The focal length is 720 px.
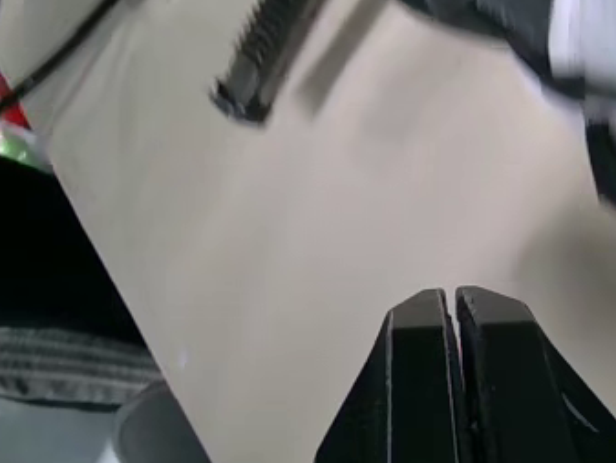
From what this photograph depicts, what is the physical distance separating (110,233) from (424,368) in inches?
7.40

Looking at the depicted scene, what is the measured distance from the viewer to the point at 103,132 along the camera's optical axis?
26.2 centimetres

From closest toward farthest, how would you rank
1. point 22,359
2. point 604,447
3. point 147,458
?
point 604,447
point 147,458
point 22,359

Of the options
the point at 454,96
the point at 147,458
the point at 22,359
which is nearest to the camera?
the point at 454,96

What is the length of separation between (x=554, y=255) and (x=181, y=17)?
0.16 m

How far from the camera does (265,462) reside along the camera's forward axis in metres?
0.17

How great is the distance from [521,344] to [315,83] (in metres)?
0.12

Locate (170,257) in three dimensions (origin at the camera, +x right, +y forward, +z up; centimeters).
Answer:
(-4.0, 21.7, -0.8)

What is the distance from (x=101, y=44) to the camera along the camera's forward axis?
0.28 meters

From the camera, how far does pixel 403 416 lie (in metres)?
0.07

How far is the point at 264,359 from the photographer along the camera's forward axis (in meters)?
0.18

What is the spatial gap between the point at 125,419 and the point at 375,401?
0.33 m

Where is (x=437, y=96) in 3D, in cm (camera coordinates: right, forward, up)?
(2.9, 15.7, 3.0)

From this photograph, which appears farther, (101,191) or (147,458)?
(147,458)

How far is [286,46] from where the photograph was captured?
17.5 centimetres

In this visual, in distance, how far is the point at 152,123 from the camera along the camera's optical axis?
24.0 cm

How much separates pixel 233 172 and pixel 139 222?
0.149 feet

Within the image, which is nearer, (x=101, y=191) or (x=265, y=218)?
(x=265, y=218)

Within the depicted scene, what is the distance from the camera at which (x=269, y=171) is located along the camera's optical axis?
0.19 meters

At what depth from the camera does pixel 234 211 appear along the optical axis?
0.20 m

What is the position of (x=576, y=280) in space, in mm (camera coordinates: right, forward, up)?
(50, 127, -9)

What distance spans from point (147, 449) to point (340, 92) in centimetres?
24.7

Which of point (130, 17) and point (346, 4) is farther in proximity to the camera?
point (130, 17)
